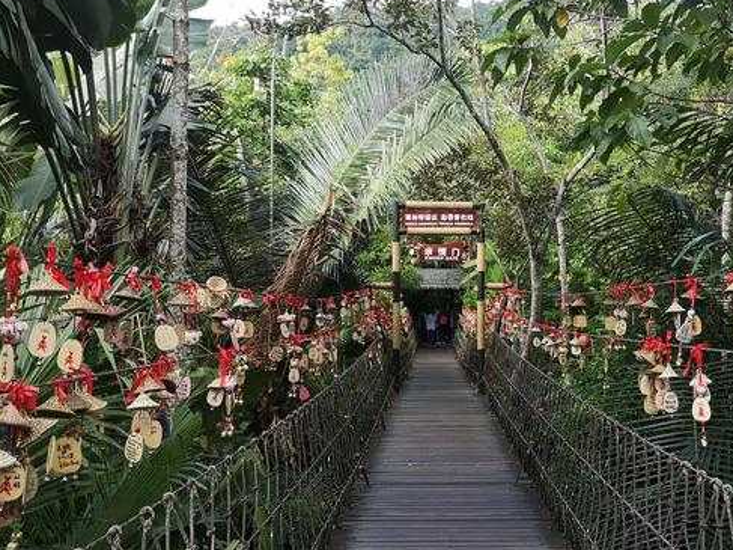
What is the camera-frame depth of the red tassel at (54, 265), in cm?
218.0
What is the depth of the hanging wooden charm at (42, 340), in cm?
206.6
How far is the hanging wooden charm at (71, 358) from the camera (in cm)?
210.9
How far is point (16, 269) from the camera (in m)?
1.961
